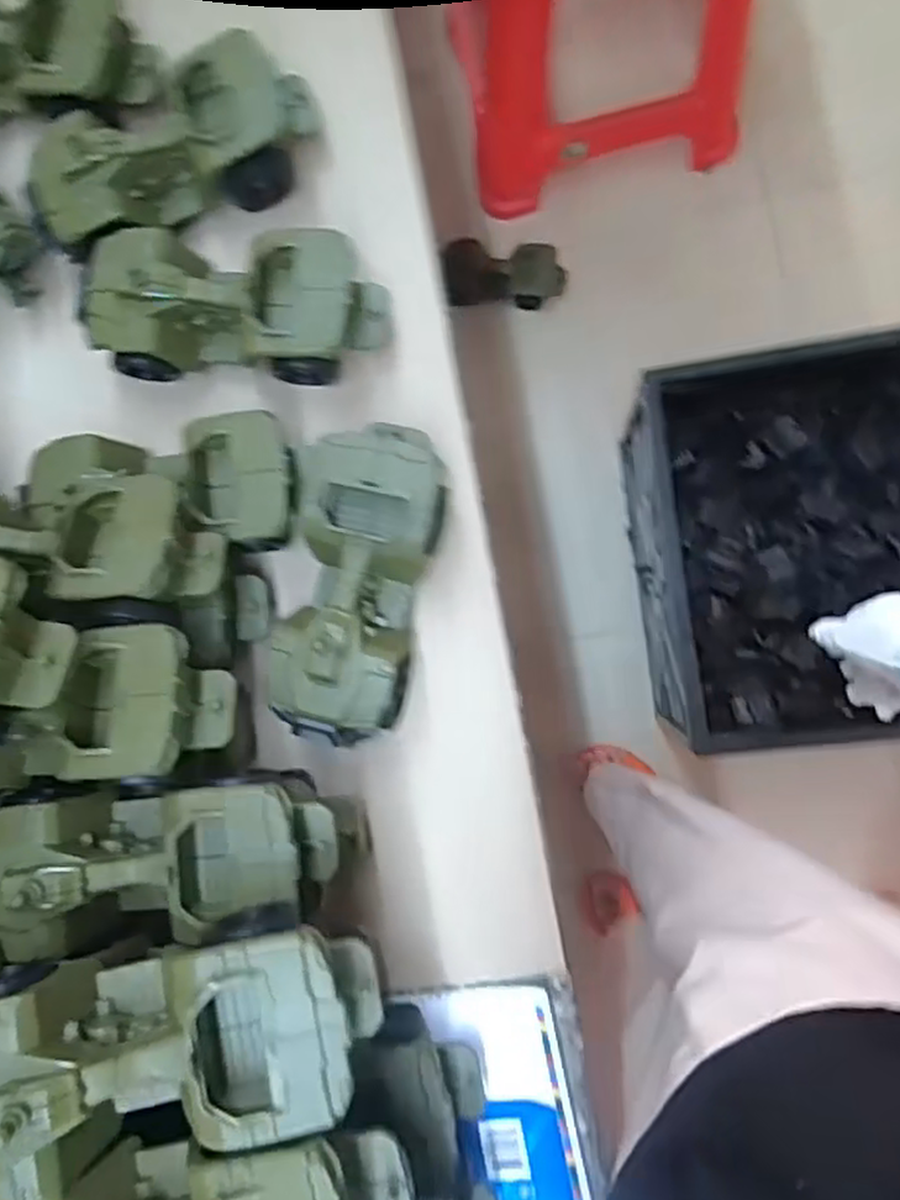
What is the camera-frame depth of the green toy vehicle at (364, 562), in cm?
49.2
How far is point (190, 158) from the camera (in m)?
0.493
